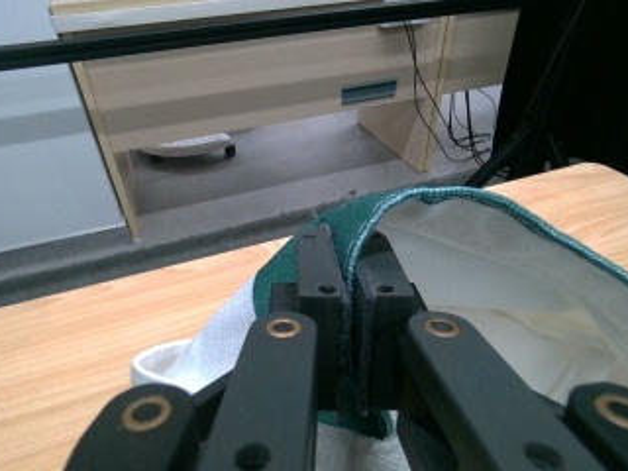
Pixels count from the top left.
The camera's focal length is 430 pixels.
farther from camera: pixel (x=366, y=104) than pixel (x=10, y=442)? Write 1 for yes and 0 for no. 1
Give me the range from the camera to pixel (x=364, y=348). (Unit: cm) 8.3
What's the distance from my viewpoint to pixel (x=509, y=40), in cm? 159.5
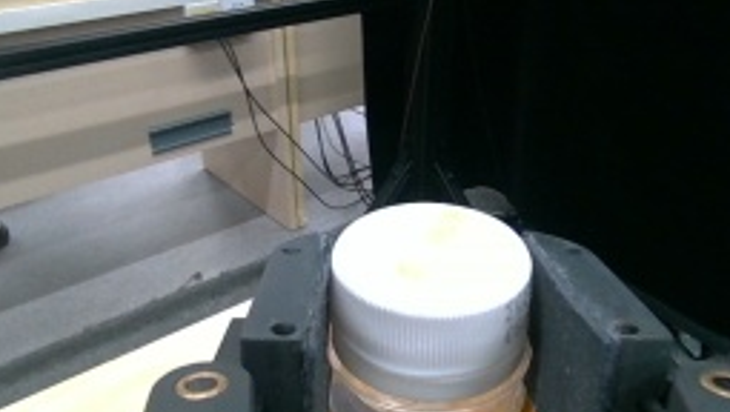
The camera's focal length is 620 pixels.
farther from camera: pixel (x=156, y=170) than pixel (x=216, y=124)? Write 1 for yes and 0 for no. 1
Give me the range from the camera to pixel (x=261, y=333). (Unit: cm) 6.9
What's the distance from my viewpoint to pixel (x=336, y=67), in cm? 172.4
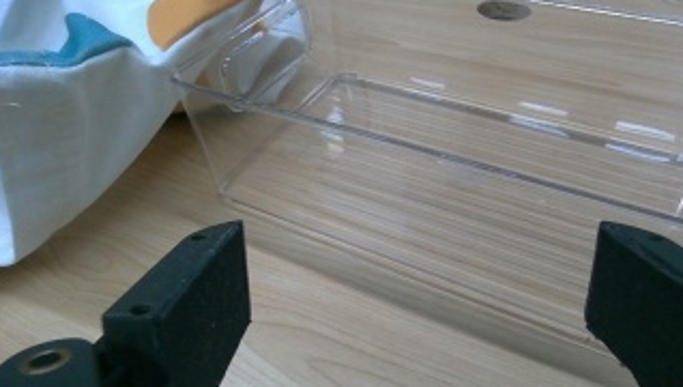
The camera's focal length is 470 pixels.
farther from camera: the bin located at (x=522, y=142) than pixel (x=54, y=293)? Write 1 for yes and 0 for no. 1
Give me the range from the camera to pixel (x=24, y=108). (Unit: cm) 18.9
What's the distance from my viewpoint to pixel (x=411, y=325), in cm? 20.6
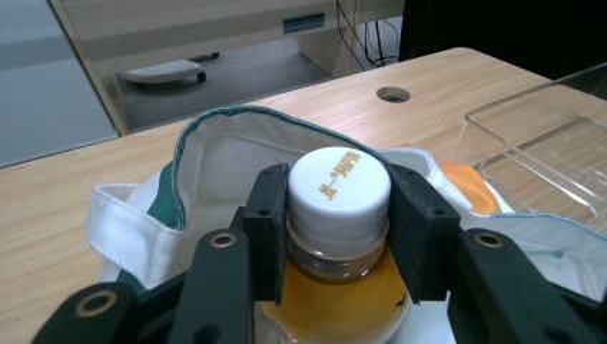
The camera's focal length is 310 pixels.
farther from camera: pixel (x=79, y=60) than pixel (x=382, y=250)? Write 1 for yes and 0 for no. 1
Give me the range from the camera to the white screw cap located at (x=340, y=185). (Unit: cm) 8.0
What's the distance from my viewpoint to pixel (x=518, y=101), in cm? 31.5
